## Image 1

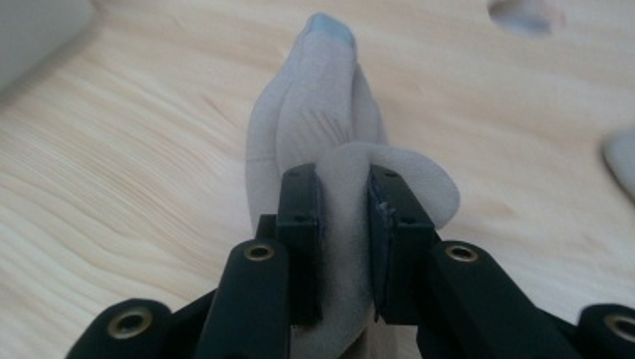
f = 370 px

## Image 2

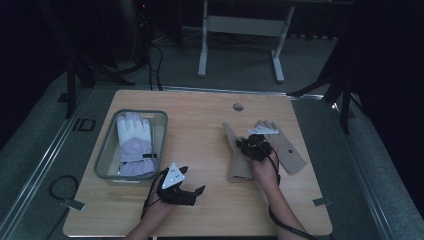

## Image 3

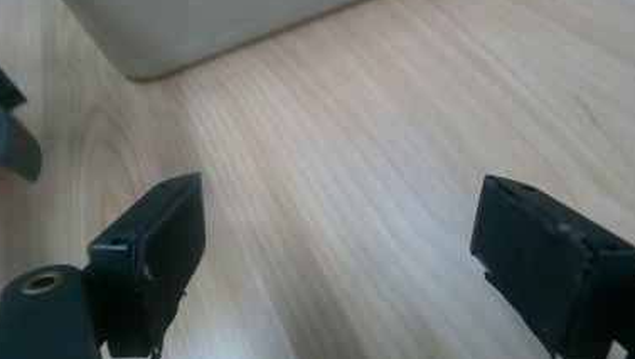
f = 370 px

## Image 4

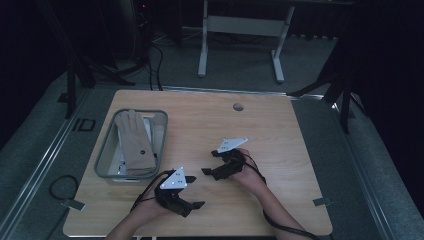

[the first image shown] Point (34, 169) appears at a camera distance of 21 centimeters.
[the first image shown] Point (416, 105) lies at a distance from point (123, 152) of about 18 centimeters.
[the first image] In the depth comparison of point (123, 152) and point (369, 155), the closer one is point (369, 155).
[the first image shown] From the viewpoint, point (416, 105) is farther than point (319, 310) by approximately 14 centimeters.
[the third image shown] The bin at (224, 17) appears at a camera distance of 21 centimeters.
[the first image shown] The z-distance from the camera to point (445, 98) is 22 centimeters.
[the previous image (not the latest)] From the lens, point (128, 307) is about 6 centimeters away.
